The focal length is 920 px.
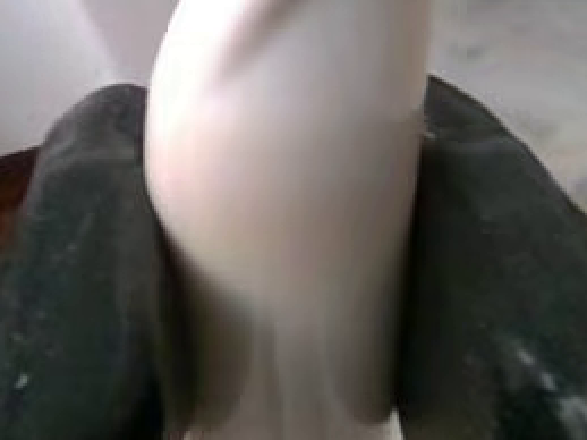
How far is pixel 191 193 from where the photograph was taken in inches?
2.59

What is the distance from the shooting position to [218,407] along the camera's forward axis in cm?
8.2

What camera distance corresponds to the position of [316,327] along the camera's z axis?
0.240ft

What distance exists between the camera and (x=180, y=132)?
6.4 centimetres

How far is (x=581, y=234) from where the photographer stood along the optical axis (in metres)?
0.069

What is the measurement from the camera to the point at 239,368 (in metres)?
0.077

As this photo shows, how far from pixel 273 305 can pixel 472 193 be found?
1.7 cm

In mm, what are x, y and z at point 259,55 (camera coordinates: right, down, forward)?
(-2, -11, 58)

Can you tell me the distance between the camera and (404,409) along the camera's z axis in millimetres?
78

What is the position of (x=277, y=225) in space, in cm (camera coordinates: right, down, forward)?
(-0.1, 0.0, 6.6)

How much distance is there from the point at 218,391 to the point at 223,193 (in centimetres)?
2.2

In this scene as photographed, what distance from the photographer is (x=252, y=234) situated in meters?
0.066

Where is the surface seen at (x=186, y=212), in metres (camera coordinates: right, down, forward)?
(-0.008, -0.001, 0.067)

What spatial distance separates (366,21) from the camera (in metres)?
0.058
